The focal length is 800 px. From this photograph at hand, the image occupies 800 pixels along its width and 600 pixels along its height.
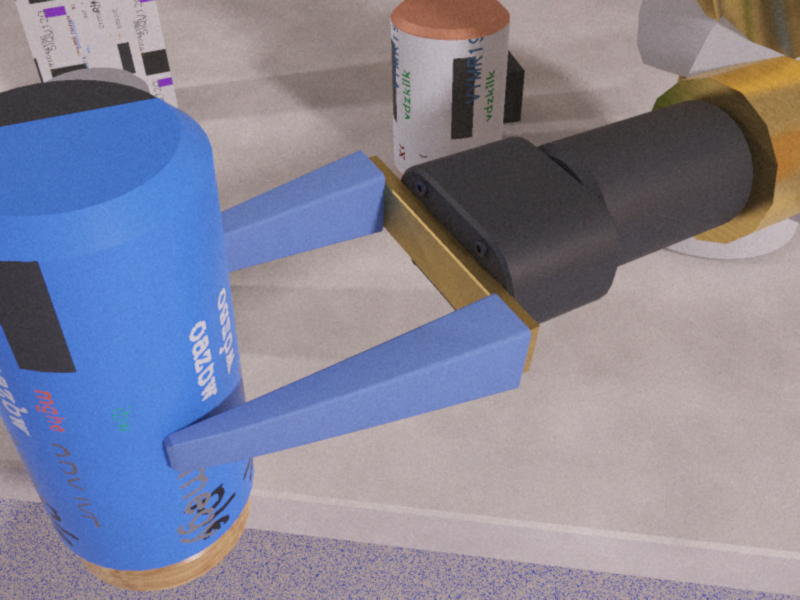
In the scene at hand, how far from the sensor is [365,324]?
1.432 ft

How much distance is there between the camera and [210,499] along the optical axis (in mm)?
227

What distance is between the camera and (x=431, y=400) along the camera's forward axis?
222 millimetres

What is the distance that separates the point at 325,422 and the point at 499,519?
15.7cm

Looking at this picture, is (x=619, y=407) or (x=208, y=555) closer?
(x=208, y=555)

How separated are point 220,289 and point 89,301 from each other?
0.04 m

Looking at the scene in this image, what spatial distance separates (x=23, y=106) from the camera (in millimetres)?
178

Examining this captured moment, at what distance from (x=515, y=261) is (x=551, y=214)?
0.88 inches

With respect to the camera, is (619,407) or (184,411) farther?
(619,407)

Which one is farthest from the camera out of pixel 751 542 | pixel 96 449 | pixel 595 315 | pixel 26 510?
pixel 26 510

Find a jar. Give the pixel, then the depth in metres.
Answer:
(117, 327), 0.168 metres

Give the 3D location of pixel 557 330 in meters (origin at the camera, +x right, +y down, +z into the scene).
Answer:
(0.085, 0.016, 0.430)

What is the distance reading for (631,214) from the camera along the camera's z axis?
262mm

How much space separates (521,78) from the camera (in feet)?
1.93

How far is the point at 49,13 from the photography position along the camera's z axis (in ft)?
1.83

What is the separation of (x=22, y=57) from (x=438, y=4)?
1.410ft

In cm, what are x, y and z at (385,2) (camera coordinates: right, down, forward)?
(-1.5, -30.3, 81.5)

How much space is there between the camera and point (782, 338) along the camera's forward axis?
42.2 centimetres
